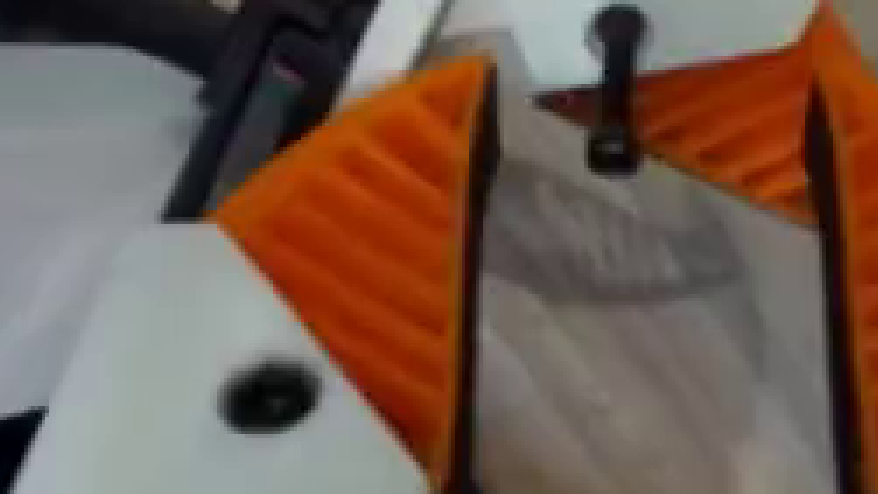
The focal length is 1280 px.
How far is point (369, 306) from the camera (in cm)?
13.6
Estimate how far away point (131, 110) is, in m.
0.185
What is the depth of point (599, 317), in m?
0.428
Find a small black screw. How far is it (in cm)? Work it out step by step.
Pixel: (617, 85)
Opposite edges: (613, 173), (618, 5)
Span in the image = √((618 − 613)² + (173 − 5)²) = 168 px
Real span ≈ 2.7 cm
Depth = focal length × real span / span in the image = 1280 × 2.7 / 168 = 20.6 cm
